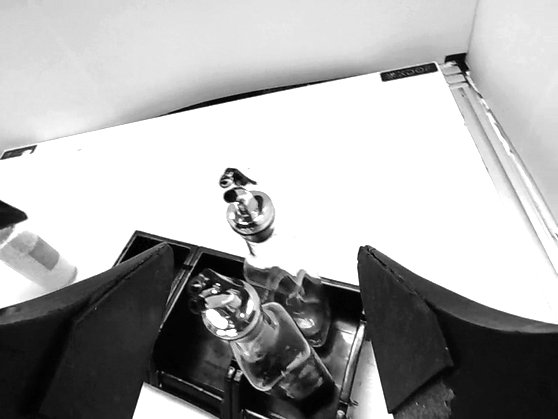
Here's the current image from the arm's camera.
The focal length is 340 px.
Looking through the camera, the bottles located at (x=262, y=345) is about 23.4 cm away.
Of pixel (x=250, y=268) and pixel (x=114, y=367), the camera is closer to pixel (x=114, y=367).
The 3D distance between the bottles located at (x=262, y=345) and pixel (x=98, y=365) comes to 15.9 cm.
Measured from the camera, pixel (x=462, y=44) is 66.8 cm away.
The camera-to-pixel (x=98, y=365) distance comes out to 8.7 cm.
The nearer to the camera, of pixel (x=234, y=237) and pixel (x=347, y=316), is pixel (x=347, y=316).
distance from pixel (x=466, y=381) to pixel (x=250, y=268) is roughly 23.2 cm
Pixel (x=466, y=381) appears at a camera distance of 6.3 cm.
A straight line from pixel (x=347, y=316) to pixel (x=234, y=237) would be 22.5 cm long.
